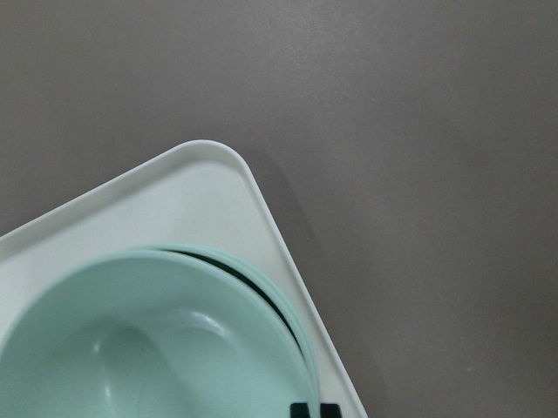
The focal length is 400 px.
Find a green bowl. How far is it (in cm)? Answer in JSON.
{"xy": [146, 333], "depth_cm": 21.9}
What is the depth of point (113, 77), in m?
0.276
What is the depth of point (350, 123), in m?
0.253
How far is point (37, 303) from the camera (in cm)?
19.1
